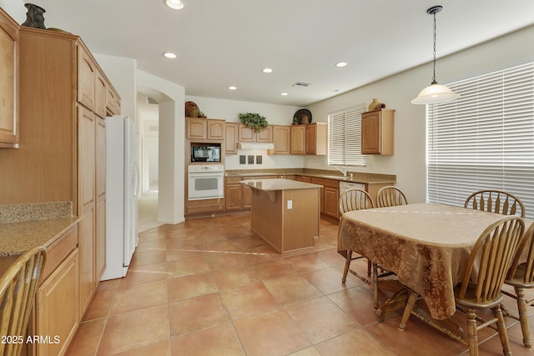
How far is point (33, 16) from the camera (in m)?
1.748
